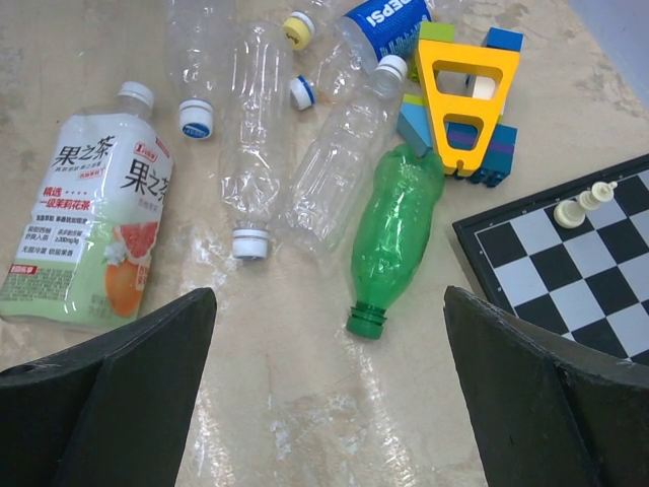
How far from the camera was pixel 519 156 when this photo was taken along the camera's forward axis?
1.324 feet

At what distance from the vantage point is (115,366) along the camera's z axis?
3.26 inches

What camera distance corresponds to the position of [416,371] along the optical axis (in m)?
0.336

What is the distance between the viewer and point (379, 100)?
1.204ft

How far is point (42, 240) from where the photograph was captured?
0.931ft

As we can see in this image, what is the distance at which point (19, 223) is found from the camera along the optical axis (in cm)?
36.9

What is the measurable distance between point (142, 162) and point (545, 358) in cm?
32.5

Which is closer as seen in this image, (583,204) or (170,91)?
(583,204)

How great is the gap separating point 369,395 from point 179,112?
30.3 cm

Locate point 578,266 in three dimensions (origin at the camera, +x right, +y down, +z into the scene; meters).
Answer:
(0.215, 0.015, 0.346)

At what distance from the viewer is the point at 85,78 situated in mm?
422

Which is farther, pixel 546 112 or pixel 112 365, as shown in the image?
pixel 546 112

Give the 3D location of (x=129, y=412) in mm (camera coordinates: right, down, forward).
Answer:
(-46, 36, 88)

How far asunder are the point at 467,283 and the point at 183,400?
0.294 meters

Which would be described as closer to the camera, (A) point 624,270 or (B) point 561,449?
(B) point 561,449

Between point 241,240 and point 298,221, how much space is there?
56 mm

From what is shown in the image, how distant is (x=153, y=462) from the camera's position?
100mm

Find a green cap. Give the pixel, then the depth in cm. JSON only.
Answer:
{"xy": [366, 323], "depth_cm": 31.9}
